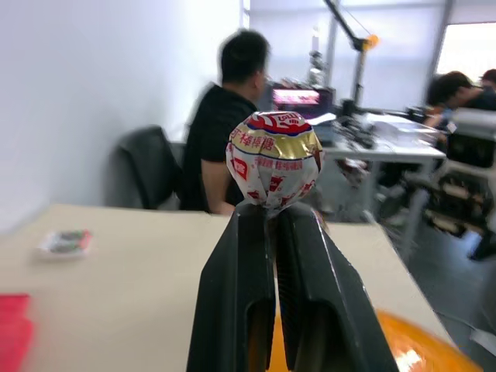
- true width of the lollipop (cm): 2.6
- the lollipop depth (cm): 7.8
